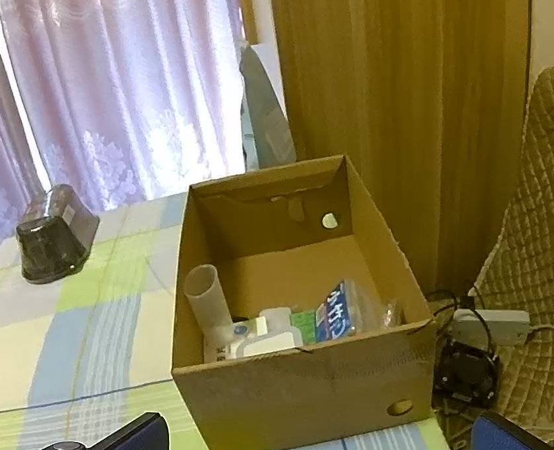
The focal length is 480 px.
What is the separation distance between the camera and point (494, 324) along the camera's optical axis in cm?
86.2

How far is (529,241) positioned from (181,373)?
2.504ft

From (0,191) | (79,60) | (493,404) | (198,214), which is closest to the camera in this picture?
(198,214)

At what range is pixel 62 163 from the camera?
1693 millimetres

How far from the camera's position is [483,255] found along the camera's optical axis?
1.11 metres

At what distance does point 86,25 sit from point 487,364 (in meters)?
1.54

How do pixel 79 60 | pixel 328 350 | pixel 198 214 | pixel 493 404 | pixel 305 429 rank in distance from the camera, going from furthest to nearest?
pixel 79 60, pixel 493 404, pixel 198 214, pixel 305 429, pixel 328 350

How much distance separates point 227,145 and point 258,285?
118.1 cm

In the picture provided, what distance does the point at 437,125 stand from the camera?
93.5 cm

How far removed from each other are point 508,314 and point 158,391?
67.9 centimetres

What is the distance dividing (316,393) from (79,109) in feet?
5.05

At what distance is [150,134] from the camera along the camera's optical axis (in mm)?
1718

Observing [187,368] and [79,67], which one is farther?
[79,67]

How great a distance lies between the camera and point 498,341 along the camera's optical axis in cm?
87.8

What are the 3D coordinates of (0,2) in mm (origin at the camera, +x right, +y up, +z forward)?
(-933, 780, 1353)

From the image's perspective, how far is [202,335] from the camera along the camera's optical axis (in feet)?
1.67

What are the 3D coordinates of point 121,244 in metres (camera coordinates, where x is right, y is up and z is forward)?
(-0.263, -0.027, 0.805)

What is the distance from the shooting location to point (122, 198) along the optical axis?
1.80m

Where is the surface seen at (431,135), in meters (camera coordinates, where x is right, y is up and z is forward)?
(0.303, 0.184, 0.942)

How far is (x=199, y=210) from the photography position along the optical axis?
0.66 m

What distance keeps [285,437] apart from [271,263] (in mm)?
303

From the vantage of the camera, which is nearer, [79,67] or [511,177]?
[511,177]

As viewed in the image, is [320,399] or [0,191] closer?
[320,399]
